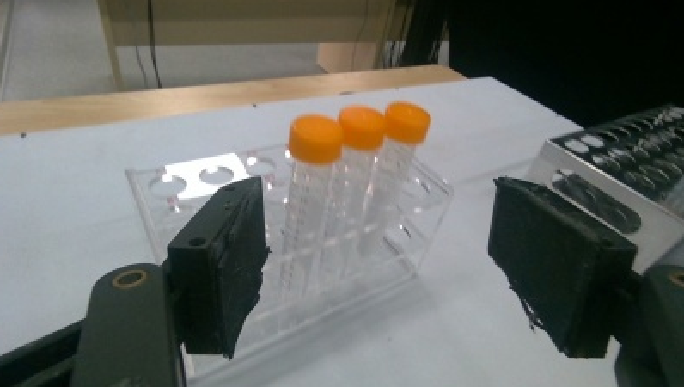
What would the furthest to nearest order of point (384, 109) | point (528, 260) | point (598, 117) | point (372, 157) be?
point (598, 117), point (384, 109), point (372, 157), point (528, 260)

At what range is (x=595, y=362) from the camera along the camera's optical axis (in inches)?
8.84

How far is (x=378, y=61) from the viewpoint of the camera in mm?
1855

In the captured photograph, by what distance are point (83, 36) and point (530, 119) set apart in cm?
253.4

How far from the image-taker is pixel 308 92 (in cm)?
49.3

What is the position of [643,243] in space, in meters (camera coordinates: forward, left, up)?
(0.244, -0.198, -0.033)

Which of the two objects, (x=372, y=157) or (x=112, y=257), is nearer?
(x=372, y=157)

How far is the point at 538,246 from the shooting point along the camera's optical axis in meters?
0.085

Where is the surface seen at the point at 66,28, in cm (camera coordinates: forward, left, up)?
(219.2, 163.1, 97.6)

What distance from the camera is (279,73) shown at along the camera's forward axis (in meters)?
2.203

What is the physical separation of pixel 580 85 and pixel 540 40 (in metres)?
0.189

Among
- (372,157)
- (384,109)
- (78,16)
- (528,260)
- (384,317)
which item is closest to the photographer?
(528,260)

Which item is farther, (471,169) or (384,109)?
(384,109)

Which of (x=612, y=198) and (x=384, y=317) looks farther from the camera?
(x=612, y=198)

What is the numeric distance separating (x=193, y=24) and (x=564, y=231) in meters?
1.563

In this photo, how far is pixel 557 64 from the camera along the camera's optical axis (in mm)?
1088

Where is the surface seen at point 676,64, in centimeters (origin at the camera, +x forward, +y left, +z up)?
(84.5, -75.5, 29.1)

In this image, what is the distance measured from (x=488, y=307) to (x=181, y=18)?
146.8 centimetres

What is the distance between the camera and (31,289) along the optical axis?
20.2 centimetres

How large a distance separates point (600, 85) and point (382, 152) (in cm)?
109.1

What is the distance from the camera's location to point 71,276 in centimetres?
21.2

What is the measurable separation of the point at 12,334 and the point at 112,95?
11.94 inches

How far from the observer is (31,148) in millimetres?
290
